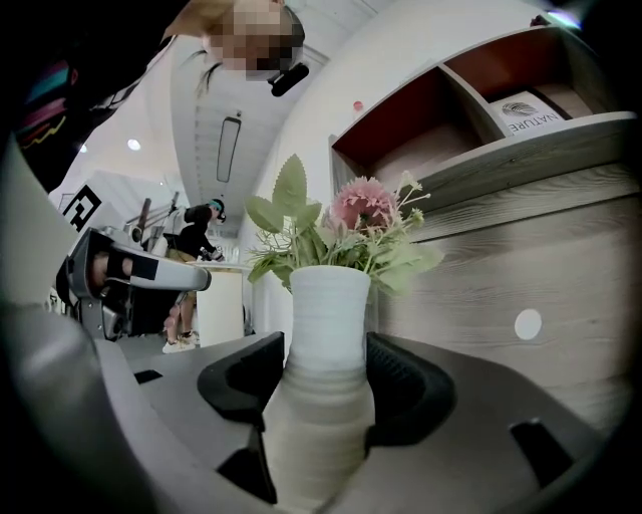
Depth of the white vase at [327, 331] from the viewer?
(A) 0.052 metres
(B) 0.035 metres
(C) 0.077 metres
C
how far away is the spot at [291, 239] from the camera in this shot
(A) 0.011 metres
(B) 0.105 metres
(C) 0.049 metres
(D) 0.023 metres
B
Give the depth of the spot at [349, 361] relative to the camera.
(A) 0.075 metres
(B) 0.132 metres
A
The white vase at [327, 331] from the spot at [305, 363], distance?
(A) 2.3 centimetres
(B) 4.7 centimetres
A
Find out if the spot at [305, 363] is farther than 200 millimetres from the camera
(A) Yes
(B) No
B
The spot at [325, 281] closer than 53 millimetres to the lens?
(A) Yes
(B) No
B
